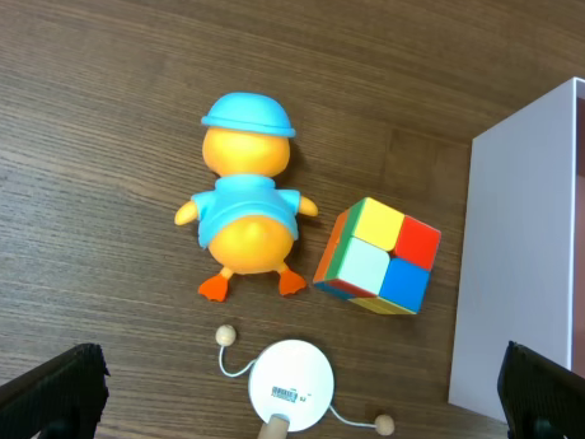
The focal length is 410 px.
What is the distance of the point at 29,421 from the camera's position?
0.236ft

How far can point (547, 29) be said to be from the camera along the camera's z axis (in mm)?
357

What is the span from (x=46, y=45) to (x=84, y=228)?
0.12 meters

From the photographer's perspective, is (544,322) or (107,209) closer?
(544,322)

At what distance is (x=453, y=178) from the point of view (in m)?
0.30

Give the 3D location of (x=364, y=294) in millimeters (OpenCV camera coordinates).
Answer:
(39, 41, 224)

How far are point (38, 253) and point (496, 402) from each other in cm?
26.5

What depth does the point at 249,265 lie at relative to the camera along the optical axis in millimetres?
221

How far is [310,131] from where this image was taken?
285 millimetres

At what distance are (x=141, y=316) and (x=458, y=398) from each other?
198mm

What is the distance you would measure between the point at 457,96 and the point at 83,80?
0.27m

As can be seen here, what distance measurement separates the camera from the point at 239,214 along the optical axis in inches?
8.34

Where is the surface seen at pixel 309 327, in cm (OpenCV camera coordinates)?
(1.1, 6.7, 25.6)

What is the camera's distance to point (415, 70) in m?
0.32

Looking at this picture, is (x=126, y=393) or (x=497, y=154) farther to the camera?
(x=497, y=154)

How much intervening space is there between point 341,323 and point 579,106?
7.71 inches

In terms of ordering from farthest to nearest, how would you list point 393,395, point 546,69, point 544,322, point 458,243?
1. point 546,69
2. point 458,243
3. point 393,395
4. point 544,322

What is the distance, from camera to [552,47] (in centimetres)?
35.4

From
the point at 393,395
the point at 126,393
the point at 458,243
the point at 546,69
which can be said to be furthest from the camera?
the point at 546,69

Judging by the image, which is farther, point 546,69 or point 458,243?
point 546,69

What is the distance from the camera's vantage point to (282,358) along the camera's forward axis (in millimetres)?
239

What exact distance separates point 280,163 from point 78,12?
168mm

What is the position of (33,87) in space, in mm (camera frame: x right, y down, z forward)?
(-156, -80, 251)
